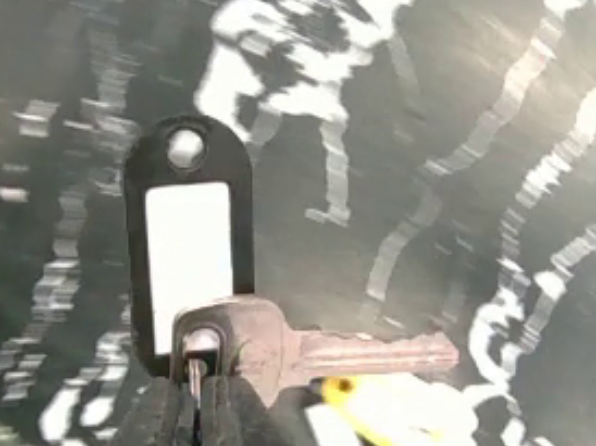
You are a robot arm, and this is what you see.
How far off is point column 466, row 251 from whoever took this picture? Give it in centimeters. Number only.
31.6
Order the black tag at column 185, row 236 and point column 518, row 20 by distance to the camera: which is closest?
black tag at column 185, row 236
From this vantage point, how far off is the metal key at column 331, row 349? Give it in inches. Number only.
6.2
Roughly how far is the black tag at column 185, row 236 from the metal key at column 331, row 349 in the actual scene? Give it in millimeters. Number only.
37
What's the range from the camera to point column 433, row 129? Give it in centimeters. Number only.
31.6
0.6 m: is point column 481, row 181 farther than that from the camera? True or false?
False
